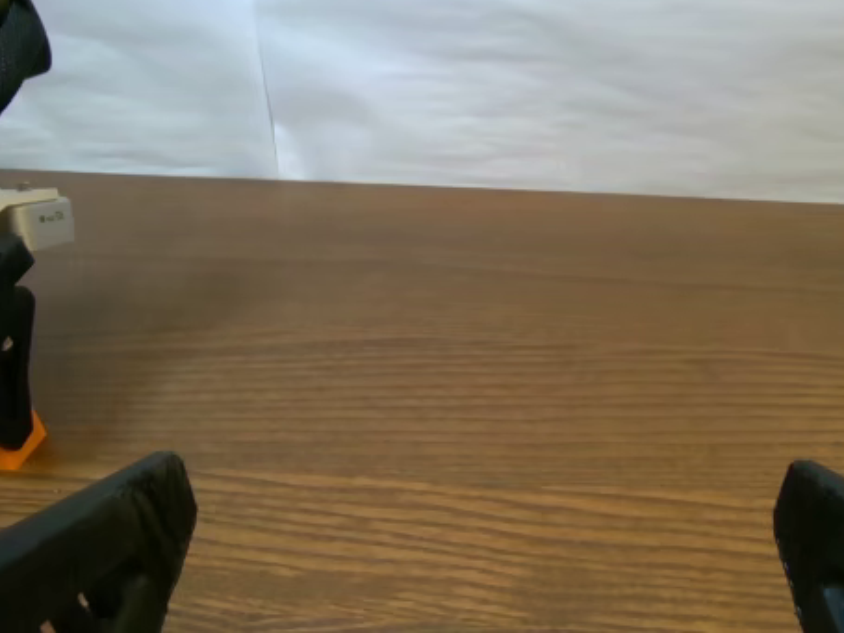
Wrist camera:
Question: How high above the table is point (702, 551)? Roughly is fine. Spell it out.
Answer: Zero inches

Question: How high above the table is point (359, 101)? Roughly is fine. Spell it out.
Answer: Three inches

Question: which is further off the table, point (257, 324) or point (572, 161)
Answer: Point (572, 161)

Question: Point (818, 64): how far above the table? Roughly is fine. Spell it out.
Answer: Five inches

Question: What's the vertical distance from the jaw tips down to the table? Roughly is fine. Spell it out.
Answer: Seven inches

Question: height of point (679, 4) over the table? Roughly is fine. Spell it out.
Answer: Seven inches

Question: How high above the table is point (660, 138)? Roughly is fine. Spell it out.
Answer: Two inches

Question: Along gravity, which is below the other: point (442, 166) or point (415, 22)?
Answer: Point (442, 166)

